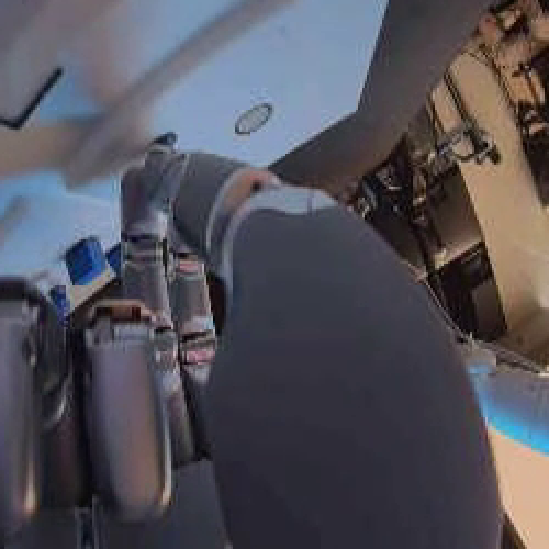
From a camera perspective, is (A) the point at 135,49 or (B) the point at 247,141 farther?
(B) the point at 247,141

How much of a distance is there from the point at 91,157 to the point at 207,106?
2.02 inches

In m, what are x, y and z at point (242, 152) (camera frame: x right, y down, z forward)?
(-0.019, -0.062, 0.180)

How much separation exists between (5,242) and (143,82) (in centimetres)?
9.6

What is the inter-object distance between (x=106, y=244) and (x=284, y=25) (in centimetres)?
15.2

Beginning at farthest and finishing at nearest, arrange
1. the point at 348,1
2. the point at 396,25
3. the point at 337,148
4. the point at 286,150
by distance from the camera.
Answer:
the point at 337,148 → the point at 286,150 → the point at 396,25 → the point at 348,1

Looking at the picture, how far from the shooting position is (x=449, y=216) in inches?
49.59

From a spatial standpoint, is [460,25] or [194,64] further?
[460,25]

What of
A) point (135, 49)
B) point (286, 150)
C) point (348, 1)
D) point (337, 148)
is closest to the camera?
point (135, 49)

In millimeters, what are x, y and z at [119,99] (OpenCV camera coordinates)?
(-55, -51, 90)

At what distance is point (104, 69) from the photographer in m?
0.074

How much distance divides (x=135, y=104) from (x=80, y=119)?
2.1 centimetres

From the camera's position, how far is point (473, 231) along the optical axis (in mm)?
1265

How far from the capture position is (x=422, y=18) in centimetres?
14.8

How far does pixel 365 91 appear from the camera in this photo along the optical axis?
0.697 feet

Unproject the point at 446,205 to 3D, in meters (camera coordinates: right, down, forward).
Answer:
(0.821, -0.262, 1.261)

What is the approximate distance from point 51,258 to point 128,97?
0.109 m

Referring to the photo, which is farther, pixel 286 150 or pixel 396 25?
pixel 286 150

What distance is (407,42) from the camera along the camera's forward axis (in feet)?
0.554

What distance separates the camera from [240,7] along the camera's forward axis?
3.27 inches

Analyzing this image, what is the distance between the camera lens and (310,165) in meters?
0.323

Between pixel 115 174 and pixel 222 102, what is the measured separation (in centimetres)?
5.6

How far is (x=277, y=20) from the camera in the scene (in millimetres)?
93
